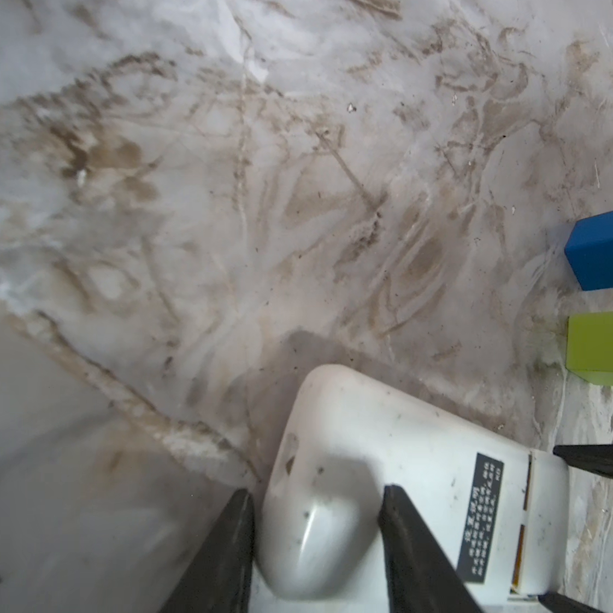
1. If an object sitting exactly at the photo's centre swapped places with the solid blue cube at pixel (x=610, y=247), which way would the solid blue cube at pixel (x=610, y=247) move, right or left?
left
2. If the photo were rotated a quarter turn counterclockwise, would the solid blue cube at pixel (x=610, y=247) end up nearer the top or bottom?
top
